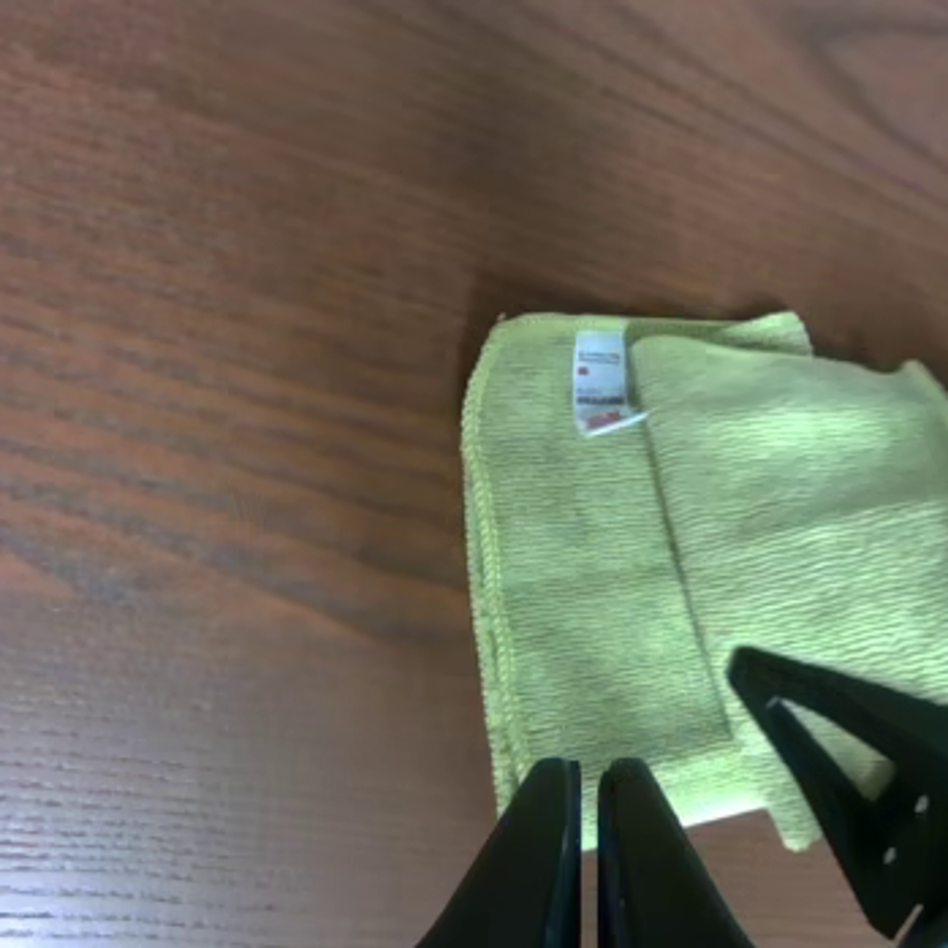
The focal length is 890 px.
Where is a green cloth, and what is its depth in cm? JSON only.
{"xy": [772, 520], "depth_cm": 25.6}
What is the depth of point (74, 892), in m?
0.223
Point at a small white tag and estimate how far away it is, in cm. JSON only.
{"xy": [596, 368], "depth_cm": 28.2}
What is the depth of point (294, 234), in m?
0.259
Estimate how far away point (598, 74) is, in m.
0.303
